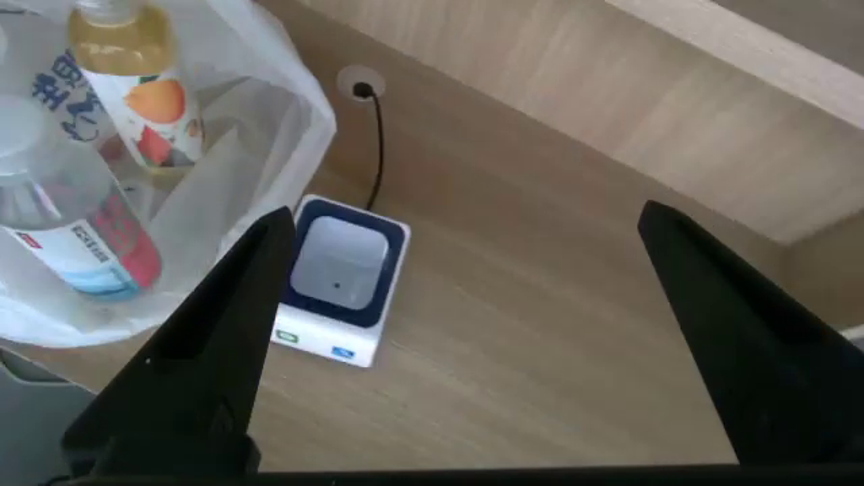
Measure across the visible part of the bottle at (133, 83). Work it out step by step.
True size ≈ 6.0 cm
Opposite edges: (99, 95), (179, 67)
Size in the image = √((179 − 99)² + (95 − 67)²) = 85 px
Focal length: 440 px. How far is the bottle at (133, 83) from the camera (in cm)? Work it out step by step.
Depth = focal length × true size / size in the image = 440 × 6.0 / 85 = 31.1 cm
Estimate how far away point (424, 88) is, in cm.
59.3
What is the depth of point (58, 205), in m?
0.25
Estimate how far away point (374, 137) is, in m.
0.54
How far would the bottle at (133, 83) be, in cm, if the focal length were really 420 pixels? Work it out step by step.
Depth = focal length × true size / size in the image = 420 × 6.0 / 85 = 29.6 cm
